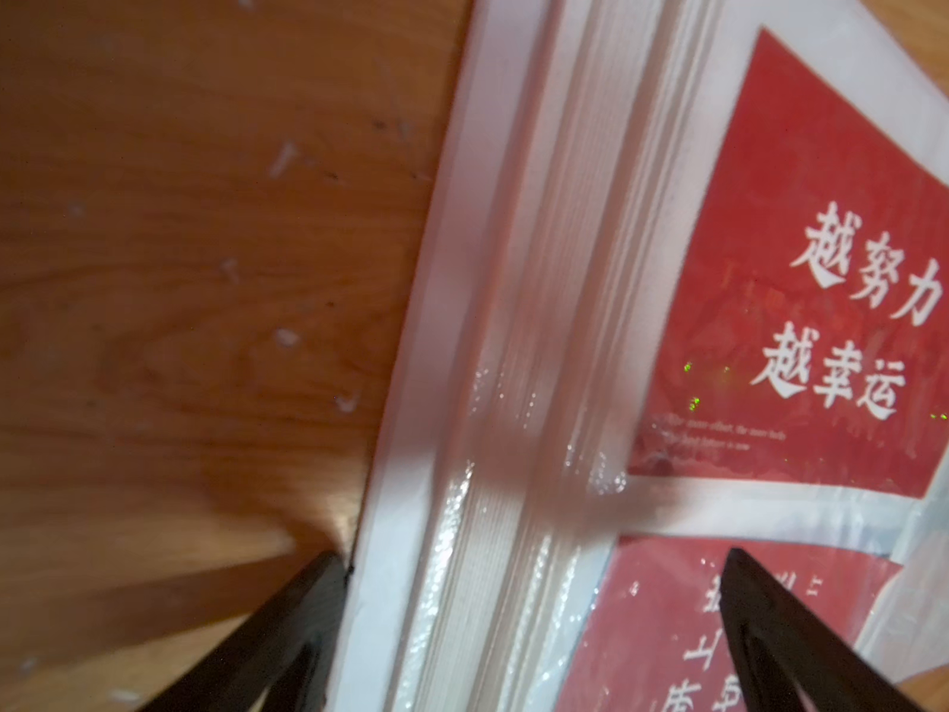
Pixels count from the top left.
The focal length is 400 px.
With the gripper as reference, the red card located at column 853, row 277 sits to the right.
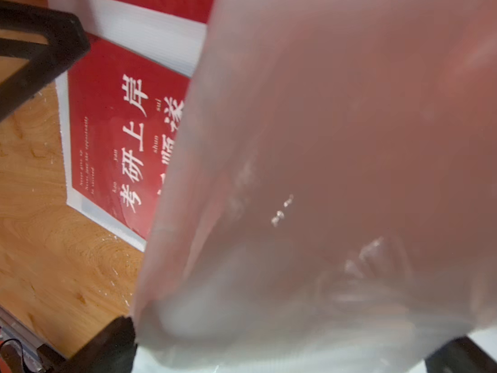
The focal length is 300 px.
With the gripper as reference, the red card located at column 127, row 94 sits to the left.
